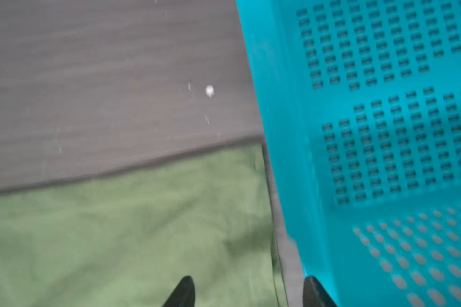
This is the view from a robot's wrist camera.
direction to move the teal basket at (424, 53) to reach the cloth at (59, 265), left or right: left
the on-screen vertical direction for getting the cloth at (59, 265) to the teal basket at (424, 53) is up
